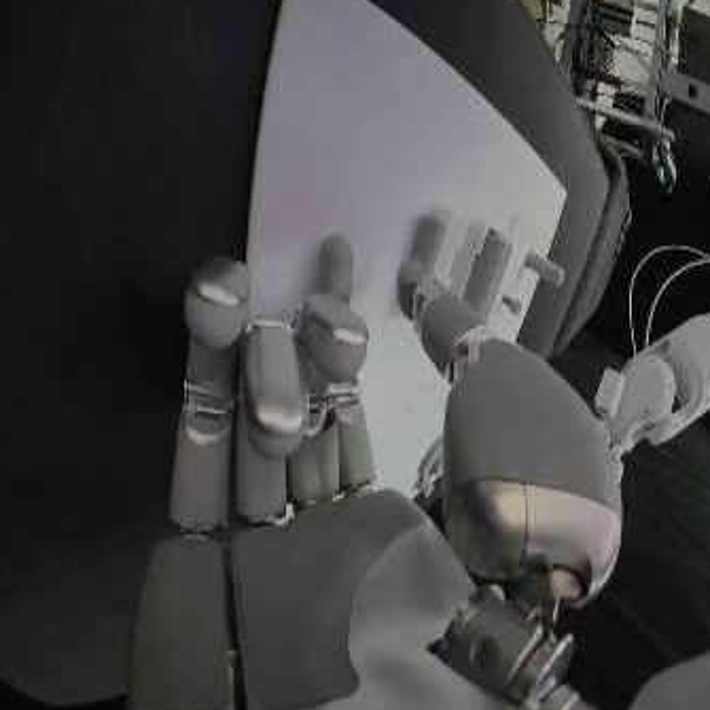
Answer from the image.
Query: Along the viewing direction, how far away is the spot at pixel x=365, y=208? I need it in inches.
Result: It's about 5.1 inches away.
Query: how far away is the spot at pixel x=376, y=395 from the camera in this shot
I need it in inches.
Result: Its depth is about 8.0 inches.
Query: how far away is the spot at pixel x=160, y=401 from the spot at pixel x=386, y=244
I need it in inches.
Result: Roughly 5.2 inches.
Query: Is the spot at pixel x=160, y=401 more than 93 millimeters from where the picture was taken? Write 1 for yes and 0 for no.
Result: 1
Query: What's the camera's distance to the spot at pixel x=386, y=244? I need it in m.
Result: Maybe 0.149 meters.
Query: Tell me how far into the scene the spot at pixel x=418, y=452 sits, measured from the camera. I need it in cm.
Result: 30.8 centimeters, roughly.
